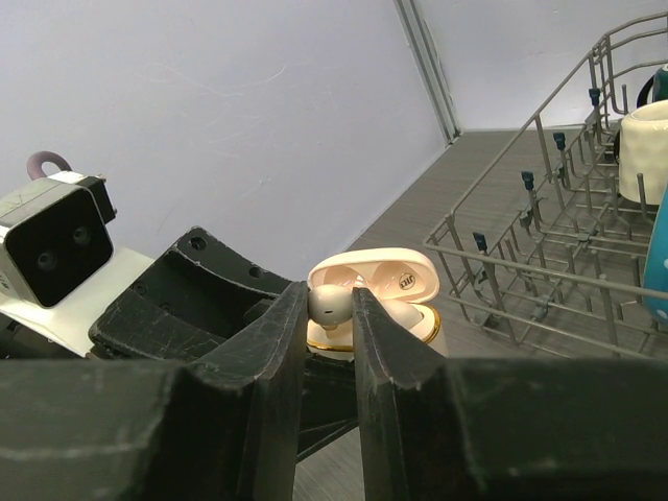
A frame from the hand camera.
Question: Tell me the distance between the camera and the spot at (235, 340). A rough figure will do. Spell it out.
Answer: four inches

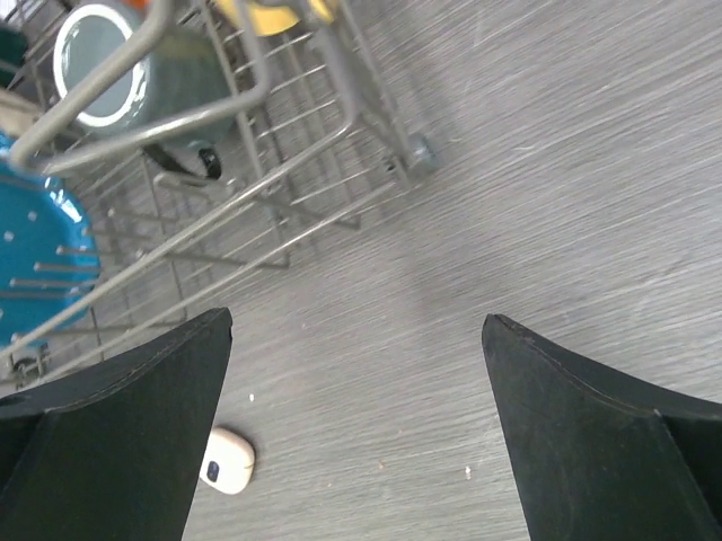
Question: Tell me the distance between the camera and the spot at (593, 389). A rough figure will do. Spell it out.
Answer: three inches

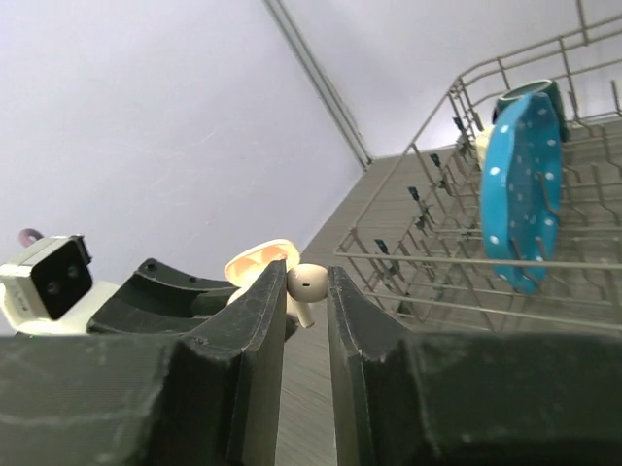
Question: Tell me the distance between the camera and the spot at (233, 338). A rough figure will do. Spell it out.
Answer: three inches

